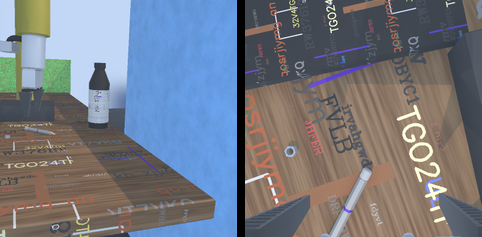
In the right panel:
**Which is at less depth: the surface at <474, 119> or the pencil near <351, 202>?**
surface at <474, 119>

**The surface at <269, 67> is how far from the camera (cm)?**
18

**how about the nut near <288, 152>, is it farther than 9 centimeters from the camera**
yes

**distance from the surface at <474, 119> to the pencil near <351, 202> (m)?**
0.13

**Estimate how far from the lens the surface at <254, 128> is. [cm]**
20

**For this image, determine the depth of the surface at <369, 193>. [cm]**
18

